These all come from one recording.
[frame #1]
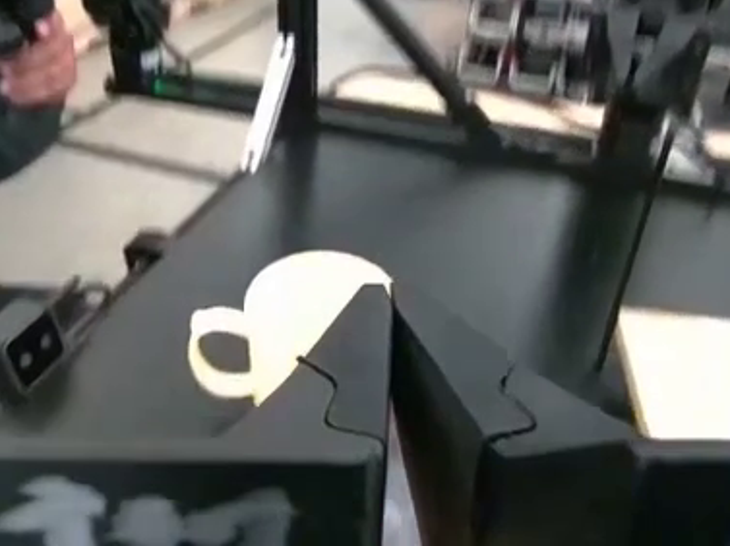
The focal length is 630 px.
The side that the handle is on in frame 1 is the left.
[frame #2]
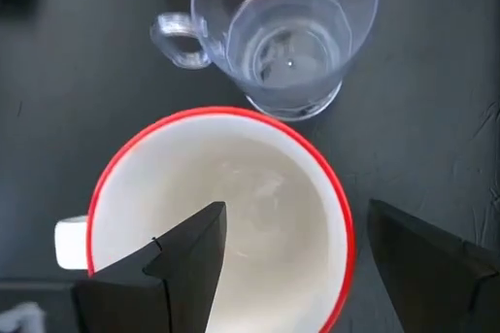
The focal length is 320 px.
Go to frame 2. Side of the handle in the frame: left.
